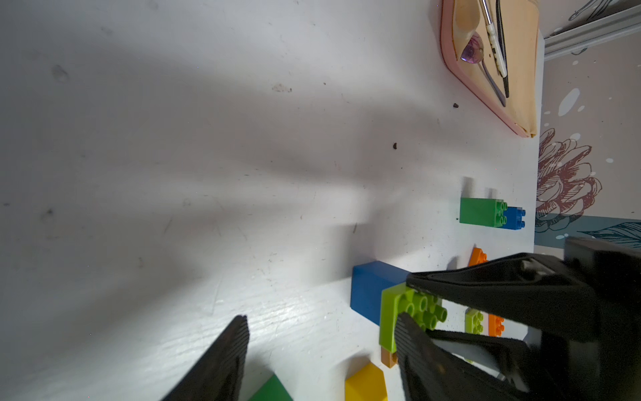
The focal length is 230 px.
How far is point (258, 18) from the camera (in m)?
0.12
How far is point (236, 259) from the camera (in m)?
0.12
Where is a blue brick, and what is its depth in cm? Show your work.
Location: (371, 288)
Endpoints: (356, 312), (385, 263)
Size in the image = sqrt((385 - 356)^2 + (312 - 263)^2) = 57 px
True size: about 4.2 cm
Depth = focal length * true size / size in the image = 230 * 4.2 / 57 = 16.9 cm
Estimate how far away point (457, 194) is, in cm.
28.9
